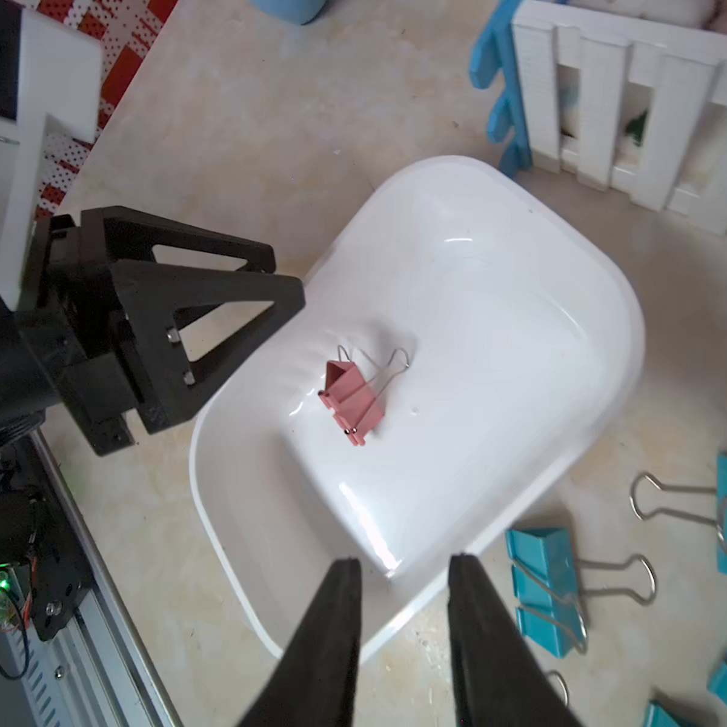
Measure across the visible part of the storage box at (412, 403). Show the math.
Actual size ~ 24.4 cm
Endpoints: (244, 608), (563, 220)
Size in pixels = sqrt((563 - 244)**2 + (608 - 220)**2) = 502 px
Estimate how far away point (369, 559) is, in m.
0.262
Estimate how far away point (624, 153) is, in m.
0.211
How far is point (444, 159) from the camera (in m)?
0.216
